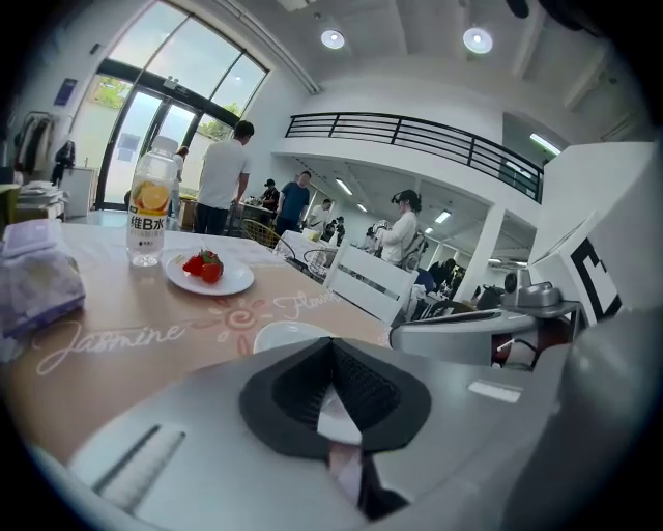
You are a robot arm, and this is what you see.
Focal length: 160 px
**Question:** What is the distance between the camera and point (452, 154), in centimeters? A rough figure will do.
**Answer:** 203 centimeters

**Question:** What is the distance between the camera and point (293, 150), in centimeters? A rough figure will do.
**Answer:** 329 centimeters

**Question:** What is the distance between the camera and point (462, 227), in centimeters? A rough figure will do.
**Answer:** 335 centimeters

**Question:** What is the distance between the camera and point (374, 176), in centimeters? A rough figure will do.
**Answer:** 337 centimeters

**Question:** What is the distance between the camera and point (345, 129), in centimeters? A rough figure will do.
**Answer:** 285 centimeters

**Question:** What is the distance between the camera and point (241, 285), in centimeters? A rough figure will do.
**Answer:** 23 centimeters

